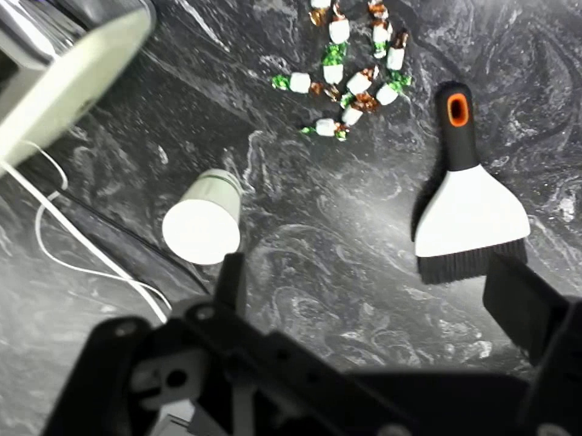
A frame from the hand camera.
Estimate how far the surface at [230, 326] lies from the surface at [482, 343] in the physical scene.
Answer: ~0.723 meters
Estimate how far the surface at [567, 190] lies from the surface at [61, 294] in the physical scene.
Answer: ~0.755 meters
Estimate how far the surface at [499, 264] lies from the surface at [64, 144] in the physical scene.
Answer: ~0.566 meters
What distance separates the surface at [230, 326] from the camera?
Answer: ~0.109 meters
